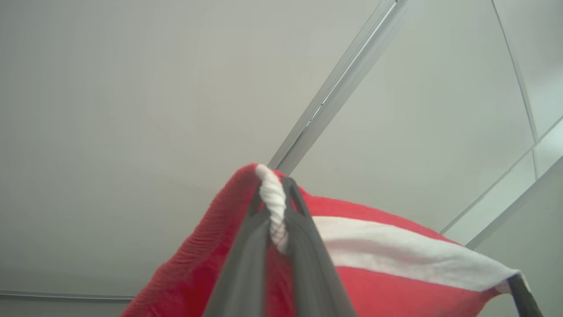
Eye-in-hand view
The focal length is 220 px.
Compare the surface at [356, 12] with the surface at [347, 184]: which one is closer to the camera?
Options: the surface at [347, 184] | the surface at [356, 12]
the surface at [356, 12]
Farther one, the surface at [135, 197] or the surface at [341, 157]?
Options: the surface at [341, 157] | the surface at [135, 197]
the surface at [341, 157]
Find the distance between the surface at [287, 133] and the camera.
Options: 19.1 in | 37.0 in
19.1 in
Please report the distance between the lens and the surface at [158, 121].
Options: 5.4 in | 14.6 in | 8.9 in
14.6 in
How far away does the surface at [231, 108] sit from the point where this was shot?
Options: 16.0 in | 7.8 in
16.0 in
